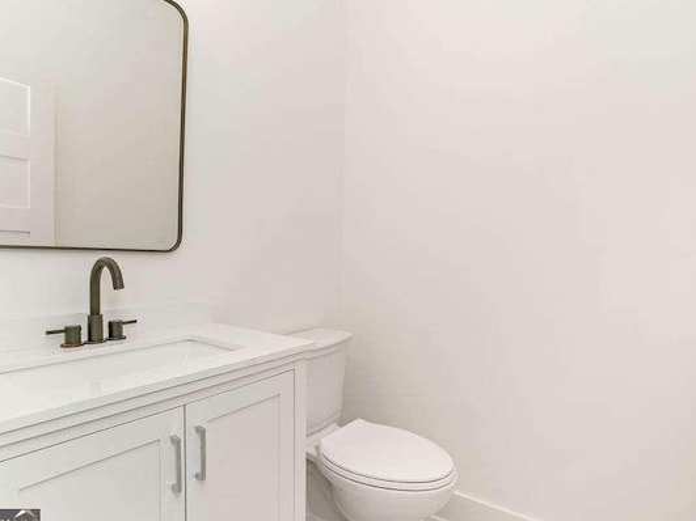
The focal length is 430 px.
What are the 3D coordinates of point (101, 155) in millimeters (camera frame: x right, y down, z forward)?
(-690, -298, 1253)

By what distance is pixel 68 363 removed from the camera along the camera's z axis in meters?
1.08

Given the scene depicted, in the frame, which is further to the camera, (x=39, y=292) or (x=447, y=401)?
(x=447, y=401)

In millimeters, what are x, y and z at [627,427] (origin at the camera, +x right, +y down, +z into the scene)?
(937, 560, 1381)

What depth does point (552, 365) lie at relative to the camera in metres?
1.53

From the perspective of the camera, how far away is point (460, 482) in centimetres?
175

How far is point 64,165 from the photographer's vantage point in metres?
1.18

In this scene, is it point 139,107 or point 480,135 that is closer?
point 139,107

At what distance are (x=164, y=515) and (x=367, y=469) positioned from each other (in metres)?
0.66

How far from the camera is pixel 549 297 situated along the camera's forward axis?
1527 millimetres

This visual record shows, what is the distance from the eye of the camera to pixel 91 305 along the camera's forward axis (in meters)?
1.16

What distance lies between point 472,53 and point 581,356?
124 centimetres

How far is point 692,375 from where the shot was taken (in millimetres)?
1273

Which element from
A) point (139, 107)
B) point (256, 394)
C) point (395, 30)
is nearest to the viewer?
point (256, 394)

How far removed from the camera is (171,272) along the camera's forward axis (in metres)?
1.40

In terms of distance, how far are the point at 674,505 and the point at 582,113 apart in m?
1.32

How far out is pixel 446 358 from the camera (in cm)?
177

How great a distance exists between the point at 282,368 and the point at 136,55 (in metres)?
1.02

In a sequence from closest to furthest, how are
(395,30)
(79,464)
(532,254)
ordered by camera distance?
1. (79,464)
2. (532,254)
3. (395,30)

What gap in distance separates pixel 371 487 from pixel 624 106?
1.48 m

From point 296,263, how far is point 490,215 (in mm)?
821

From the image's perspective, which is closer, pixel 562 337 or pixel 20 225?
pixel 20 225

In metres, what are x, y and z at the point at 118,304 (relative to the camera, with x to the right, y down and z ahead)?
(-0.65, 0.13, 1.27)
